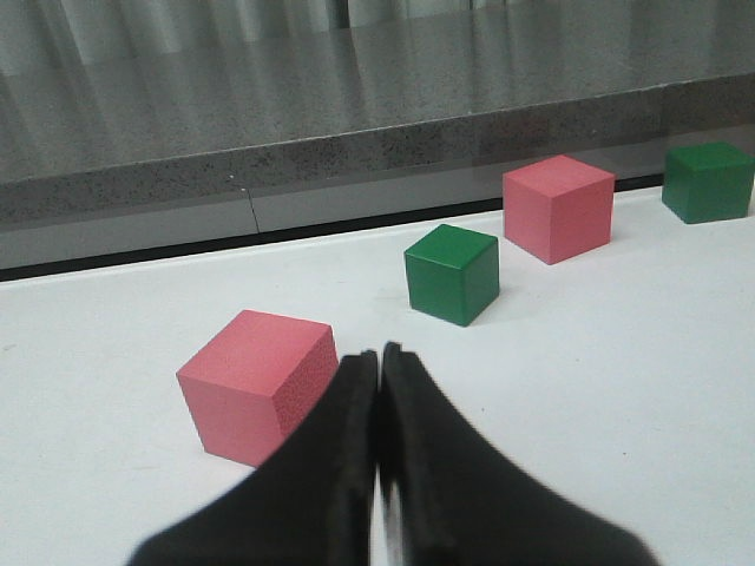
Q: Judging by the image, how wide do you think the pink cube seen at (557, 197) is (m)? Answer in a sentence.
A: It measures about 0.082 metres.
